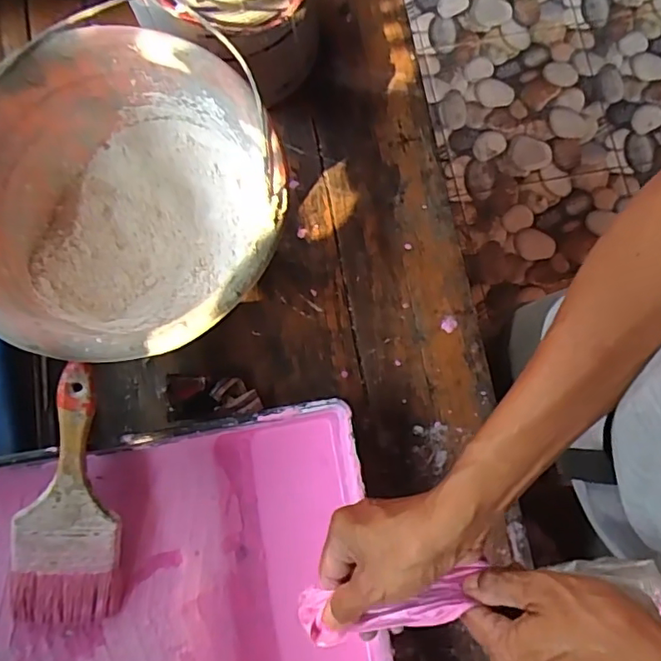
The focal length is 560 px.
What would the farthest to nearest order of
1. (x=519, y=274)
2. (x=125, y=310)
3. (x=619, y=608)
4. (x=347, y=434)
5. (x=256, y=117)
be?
(x=519, y=274)
(x=125, y=310)
(x=347, y=434)
(x=256, y=117)
(x=619, y=608)

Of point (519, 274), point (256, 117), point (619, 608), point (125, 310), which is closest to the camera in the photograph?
point (619, 608)

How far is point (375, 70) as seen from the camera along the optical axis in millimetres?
594

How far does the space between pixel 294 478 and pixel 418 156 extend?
1.122 ft

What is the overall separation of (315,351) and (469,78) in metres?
1.181

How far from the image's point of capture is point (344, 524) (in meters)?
0.349

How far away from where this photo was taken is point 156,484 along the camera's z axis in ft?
1.499

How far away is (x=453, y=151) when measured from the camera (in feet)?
4.579

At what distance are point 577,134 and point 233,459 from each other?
1.306 metres

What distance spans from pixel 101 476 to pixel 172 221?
237mm

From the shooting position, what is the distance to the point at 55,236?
48.7cm

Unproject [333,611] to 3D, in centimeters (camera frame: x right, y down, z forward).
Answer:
(0.2, 18.0, 35.2)

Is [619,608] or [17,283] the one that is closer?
[619,608]

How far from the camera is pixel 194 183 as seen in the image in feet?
1.624

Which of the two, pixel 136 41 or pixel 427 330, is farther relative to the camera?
pixel 427 330

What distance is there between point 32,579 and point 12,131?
0.342 meters

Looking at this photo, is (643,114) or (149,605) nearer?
(149,605)

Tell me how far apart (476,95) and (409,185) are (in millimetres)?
1011

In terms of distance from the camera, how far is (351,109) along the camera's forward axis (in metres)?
0.581

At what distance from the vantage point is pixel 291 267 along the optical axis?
1.807 feet

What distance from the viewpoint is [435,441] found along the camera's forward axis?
0.512 metres

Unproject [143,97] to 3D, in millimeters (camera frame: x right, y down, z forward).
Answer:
(-154, -192, 466)

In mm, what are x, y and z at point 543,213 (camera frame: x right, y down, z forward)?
(518, -284, 1359)
